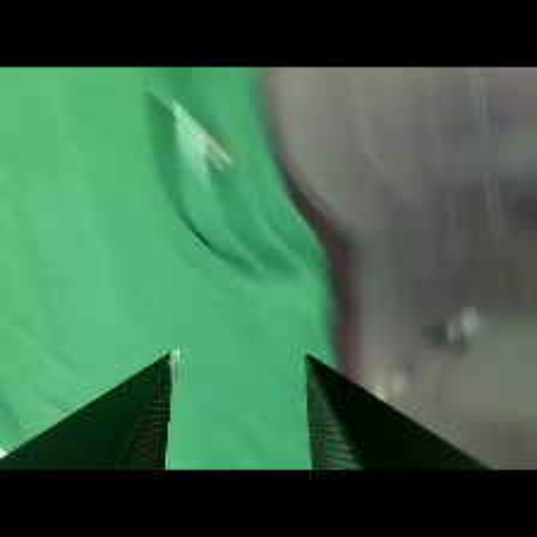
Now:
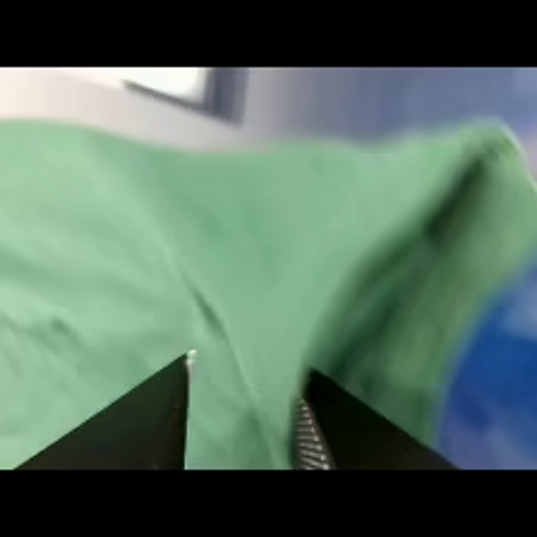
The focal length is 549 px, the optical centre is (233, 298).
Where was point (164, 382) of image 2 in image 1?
on the gripper
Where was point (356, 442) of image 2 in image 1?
on the gripper
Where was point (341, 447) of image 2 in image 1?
on the gripper
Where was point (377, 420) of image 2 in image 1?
on the gripper
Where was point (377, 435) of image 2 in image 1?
on the gripper
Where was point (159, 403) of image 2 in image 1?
on the gripper
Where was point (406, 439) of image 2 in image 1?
on the gripper
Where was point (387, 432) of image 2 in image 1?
on the gripper
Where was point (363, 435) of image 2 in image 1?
on the gripper
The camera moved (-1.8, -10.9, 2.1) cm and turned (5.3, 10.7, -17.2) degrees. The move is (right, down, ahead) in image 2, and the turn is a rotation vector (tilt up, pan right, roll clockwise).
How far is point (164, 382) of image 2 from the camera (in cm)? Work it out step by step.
In image 1: it moves with the camera, so can't triangulate
Depth by eye ≈ 16.7 cm
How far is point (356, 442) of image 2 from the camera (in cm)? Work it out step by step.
In image 1: it moves with the camera, so can't triangulate
Depth by eye ≈ 13.4 cm
